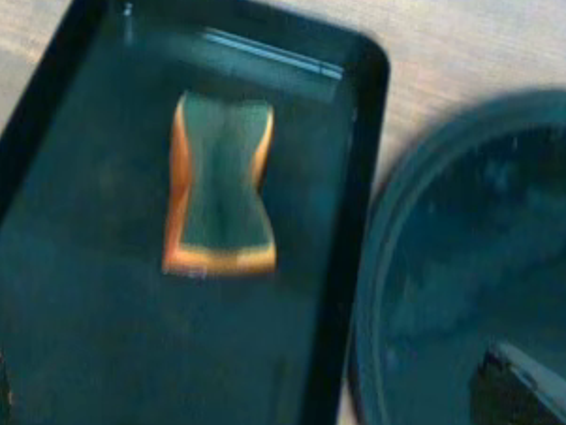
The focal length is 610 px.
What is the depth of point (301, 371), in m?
0.307
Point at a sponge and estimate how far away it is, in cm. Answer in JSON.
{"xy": [220, 185], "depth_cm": 31.6}
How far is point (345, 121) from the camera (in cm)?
38.2
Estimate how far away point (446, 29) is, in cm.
43.8
